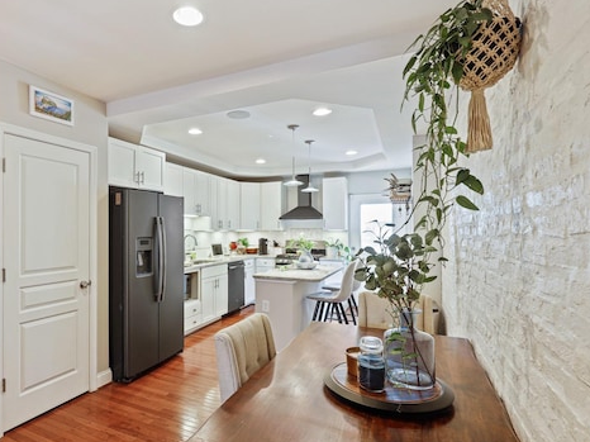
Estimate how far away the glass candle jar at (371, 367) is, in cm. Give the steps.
Opposite edges: (370, 335), (372, 392)
Physical size: about 18.6 cm
Size in pixels = sqrt((372 - 370)^2 + (392 - 335)^2) = 57 px
Focal length: about 360 px
Depth = focal length * physical size / size in pixels = 360 * 18.6 / 57 = 117.5 cm
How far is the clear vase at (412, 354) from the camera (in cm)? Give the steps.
Opposite edges: (408, 310), (410, 388)
Physical size: about 26.3 cm
Size in pixels = sqrt((410 - 408)^2 + (388 - 310)^2) = 78 px
Depth = focal length * physical size / size in pixels = 360 * 26.3 / 78 = 121.4 cm
